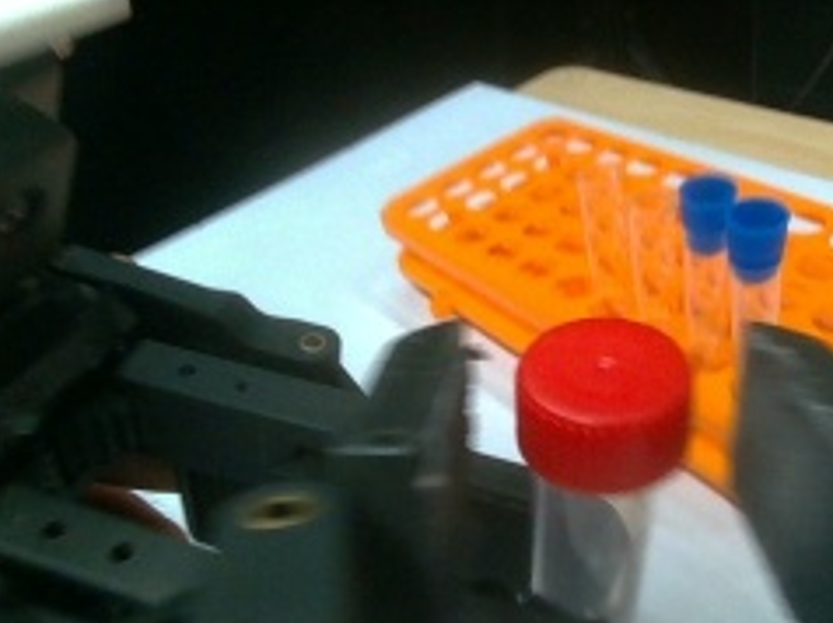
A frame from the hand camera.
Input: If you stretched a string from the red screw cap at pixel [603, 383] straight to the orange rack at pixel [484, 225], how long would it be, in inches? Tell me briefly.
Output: ~10.9 in
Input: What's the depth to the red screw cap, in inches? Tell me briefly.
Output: Estimated at 3.3 in.
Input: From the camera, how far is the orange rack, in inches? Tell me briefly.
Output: Estimated at 13.9 in.
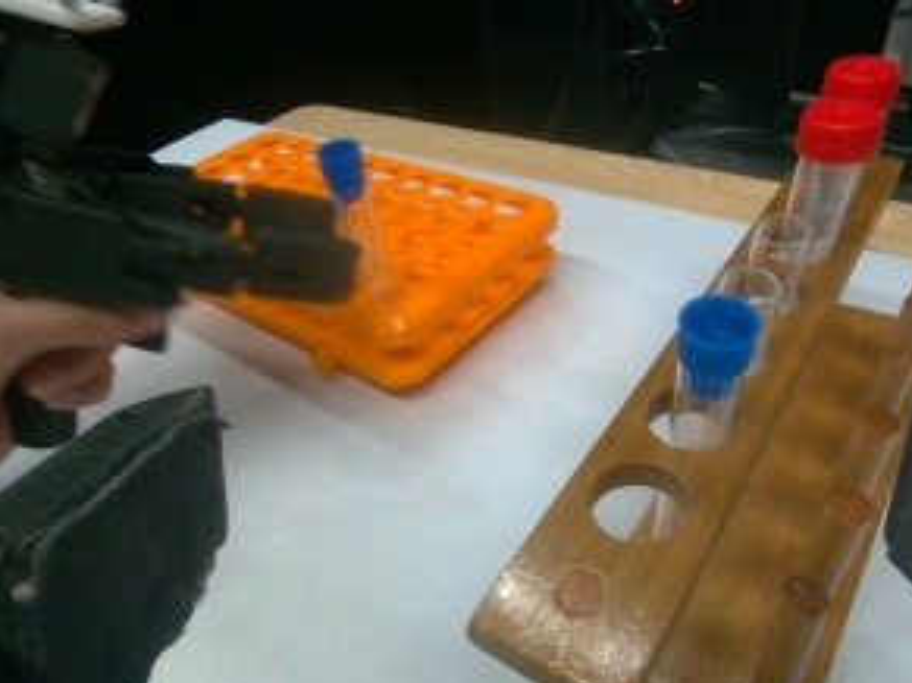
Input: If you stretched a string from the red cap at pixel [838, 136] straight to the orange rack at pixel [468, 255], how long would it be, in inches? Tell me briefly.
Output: ~6.5 in
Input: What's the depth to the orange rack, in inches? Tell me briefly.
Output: Estimated at 12.3 in.
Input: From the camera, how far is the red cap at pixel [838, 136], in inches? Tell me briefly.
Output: Estimated at 7.2 in.
